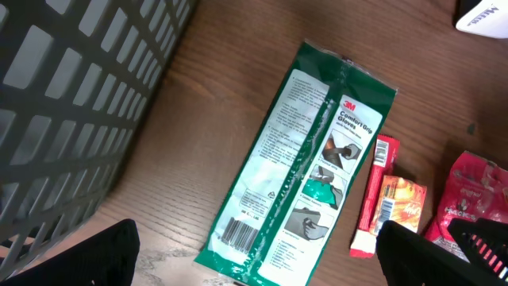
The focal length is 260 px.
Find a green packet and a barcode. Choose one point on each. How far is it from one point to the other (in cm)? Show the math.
Green packet: at (279, 213), depth ≈ 30.7 cm
Barcode: at (240, 233), depth ≈ 30.2 cm
Difference across the image ≈ 5.1 cm
Depth difference = 30.7 - 30.2 = 0.5 cm
Straight-line distance = sqrt(difference across the image^2 + depth difference^2) = sqrt(5.1^2 + 0.5^2) = 5.1 cm
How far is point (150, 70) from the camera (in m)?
0.240
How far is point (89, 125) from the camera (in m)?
0.172
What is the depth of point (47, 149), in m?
0.140
